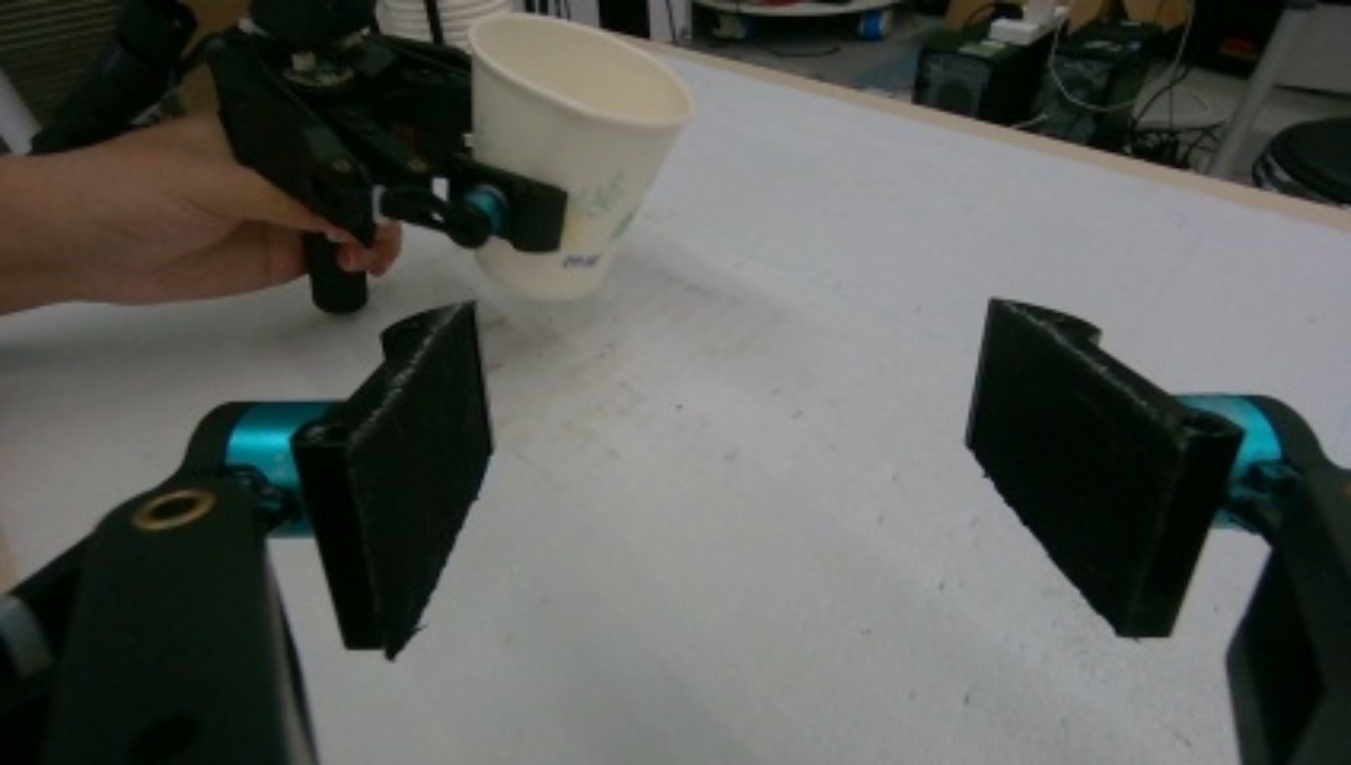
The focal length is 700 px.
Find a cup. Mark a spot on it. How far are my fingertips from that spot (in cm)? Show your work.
Where the fingertips would meet: at (729, 422), depth ≈ 11.2 cm
Cup: at (575, 151), depth ≈ 22.2 cm
Forward = object depth − fingertip depth = 22.2 − 11.2 = 11.0 cm
Right of the fingertips ≈ -4.1 cm
Down from the fingertips ≈ -8.0 cm
Distance = √(forward² + right² + down²) = √(11.0² + (-4.1)² + (-8.0)²) = 14.2 cm
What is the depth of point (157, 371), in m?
0.300
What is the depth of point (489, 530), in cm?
22.6
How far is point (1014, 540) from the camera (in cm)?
21.3
